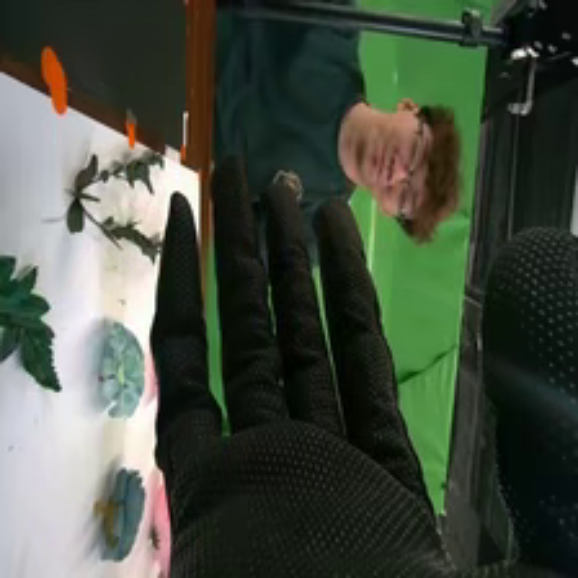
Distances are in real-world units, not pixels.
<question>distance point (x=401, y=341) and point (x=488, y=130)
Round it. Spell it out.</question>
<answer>six feet</answer>
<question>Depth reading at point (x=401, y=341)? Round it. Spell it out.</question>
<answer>five feet</answer>
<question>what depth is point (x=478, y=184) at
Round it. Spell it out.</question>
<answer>eight feet</answer>
